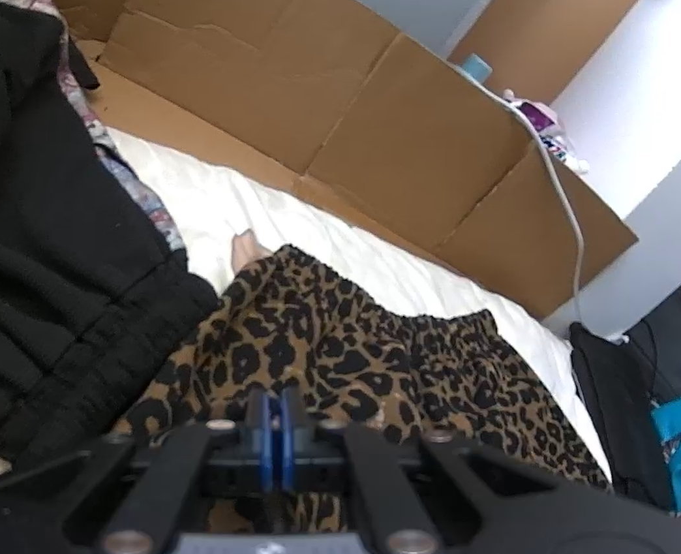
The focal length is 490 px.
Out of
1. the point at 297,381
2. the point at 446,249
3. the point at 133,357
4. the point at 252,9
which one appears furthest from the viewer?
the point at 446,249

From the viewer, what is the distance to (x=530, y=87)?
2.404 ft

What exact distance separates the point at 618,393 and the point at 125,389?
675 millimetres

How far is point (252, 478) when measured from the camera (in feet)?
0.31

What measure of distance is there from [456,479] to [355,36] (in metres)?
0.50

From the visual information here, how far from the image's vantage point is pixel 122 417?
8.21 inches

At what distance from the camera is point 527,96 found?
0.75m

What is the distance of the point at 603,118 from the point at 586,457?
484 millimetres

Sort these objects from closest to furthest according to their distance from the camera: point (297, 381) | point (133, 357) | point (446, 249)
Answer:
point (133, 357)
point (297, 381)
point (446, 249)

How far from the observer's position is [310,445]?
0.338ft

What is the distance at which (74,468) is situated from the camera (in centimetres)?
7.5

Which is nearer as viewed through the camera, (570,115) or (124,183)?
(124,183)

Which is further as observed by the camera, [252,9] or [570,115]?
[570,115]

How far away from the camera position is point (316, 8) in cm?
45.9

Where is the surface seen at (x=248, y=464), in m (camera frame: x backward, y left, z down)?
(-0.094, 0.018, 0.039)

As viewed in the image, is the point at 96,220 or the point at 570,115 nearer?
the point at 96,220

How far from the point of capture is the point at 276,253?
38.1 centimetres

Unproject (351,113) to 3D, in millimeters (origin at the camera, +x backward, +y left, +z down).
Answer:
(-534, -17, -187)

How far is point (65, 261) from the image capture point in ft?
0.70

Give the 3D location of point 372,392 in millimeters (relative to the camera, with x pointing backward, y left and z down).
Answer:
(-320, -22, 78)

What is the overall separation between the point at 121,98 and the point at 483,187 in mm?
433

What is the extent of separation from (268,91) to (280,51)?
5.0cm
